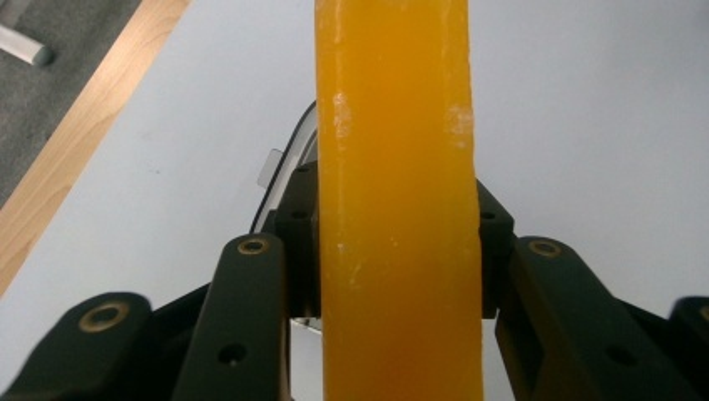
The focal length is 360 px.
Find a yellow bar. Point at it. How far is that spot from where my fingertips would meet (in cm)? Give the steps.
Where the fingertips would meet: at (370, 185), depth ≈ 10.8 cm
Yellow bar: at (400, 243), depth ≈ 7.5 cm
Forward = object depth - fingertip depth = 7.5 - 10.8 = -3.3 cm
Right of the fingertips ≈ 0.5 cm
Down from the fingertips ≈ 1.3 cm
Total distance = √(forward² + right² + down²) = √((-3.3)² + 0.5² + 1.3²) = 3.6 cm
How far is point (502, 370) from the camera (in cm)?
20.6
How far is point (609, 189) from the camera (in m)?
0.220
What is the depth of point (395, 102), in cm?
7.6
